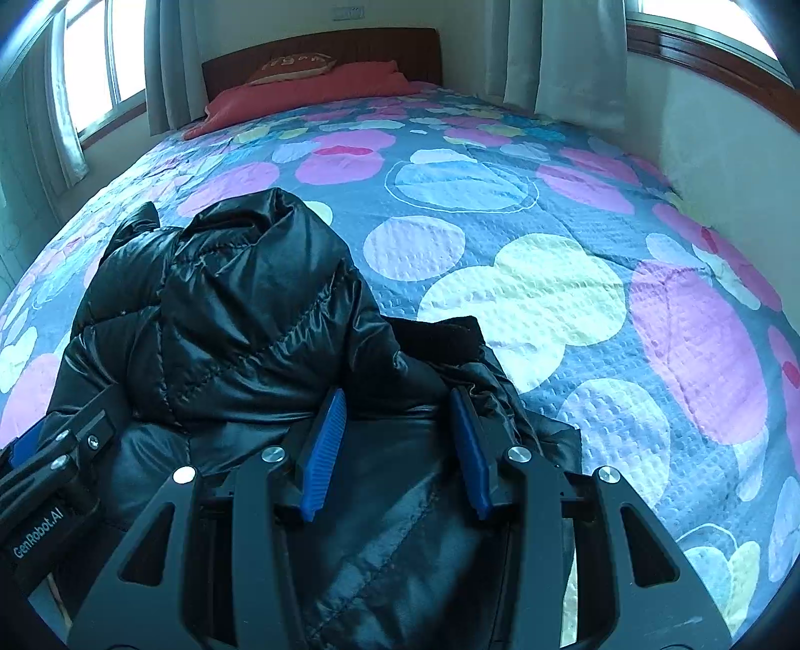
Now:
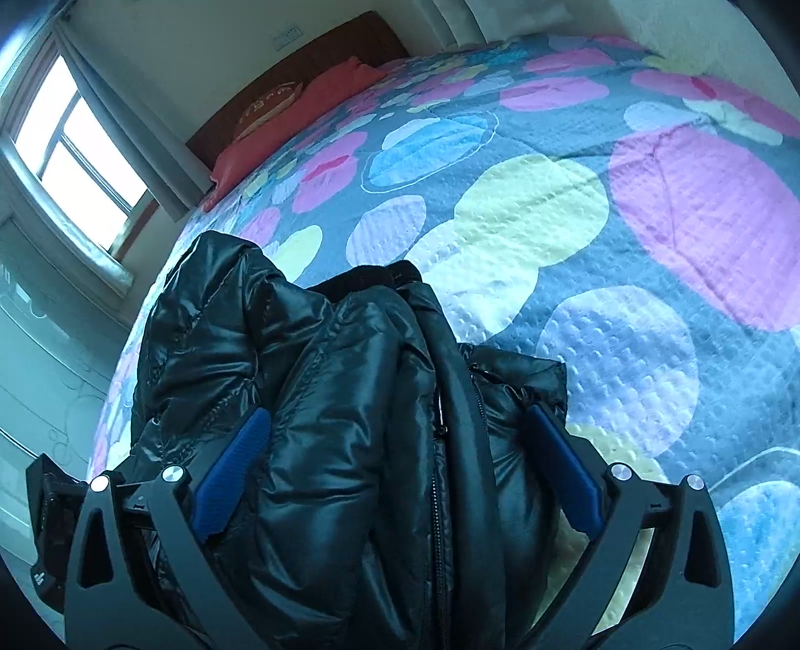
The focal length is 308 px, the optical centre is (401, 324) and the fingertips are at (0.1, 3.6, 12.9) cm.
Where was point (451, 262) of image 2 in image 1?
[486, 308]
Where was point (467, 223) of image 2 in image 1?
[506, 277]
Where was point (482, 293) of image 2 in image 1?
[514, 350]
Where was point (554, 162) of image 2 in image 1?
[588, 256]
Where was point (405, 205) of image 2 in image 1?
[442, 230]
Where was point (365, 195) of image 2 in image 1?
[391, 198]
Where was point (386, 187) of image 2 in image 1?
[417, 201]
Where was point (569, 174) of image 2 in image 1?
[600, 272]
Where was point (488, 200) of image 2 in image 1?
[527, 263]
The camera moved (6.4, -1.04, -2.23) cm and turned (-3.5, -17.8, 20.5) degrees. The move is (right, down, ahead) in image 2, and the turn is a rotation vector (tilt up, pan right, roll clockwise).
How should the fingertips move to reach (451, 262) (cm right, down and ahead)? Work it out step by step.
Match in image 1: (486, 308)
Lens distortion: small
With the camera's turn undone = (486, 308) rotated by (3.5, 17.8, -20.5) degrees = (585, 233)
Parallax in x = 585 - 451 = 134 px
Pixels from centre = 585 - 401 = 184 px
Depth = (focal length × move right - pixels from centre × move ahead) / parallax = (308 × 6.4 - 184 × (-2.23)) / 134 = (1971.2 - (-410.32)) / 134 = 2381.52 / 134 = 17.8 cm
Right of the camera = (x - centre x) × depth / focal length = (451 - 401) × 17.8 / 308 = 2.9 cm
Down from the camera = (y - centre y) × depth / focal length = (262 - 324) × 17.8 / 308 = -3.6 cm
From the fingertips = (right, down, depth) - fingertips = (2.9, -3.6, 17.8) - (0.1, 3.6, 12.9) = (2.8, -7.2, 4.9) cm
If I closed now, would that point be between the fingertips? no
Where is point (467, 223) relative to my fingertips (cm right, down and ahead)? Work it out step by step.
Match in image 1: (506, 277)
Lens distortion: small
With the camera's turn undone = (506, 277) rotated by (3.5, 17.8, -20.5) degrees = (597, 189)
Parallax in x = 597 - 467 = 130 px
Pixels from centre = 597 - 401 = 196 px
Depth = (focal length × move right - pixels from centre × move ahead) / parallax = (308 × 6.4 - 196 × (-2.23)) / 130 = (1971.2 - (-437.08)) / 130 = 2408.28 / 130 = 18.5 cm
Right of the camera ≈ 4.2 cm
Down from the camera ≈ -6.4 cm
From the fingertips = (right, down, depth) - fingertips = (4.2, -6.4, 18.5) - (0.1, 3.6, 12.9) = (4.1, -10.0, 5.6) cm
If I closed now, would that point be between the fingertips? no
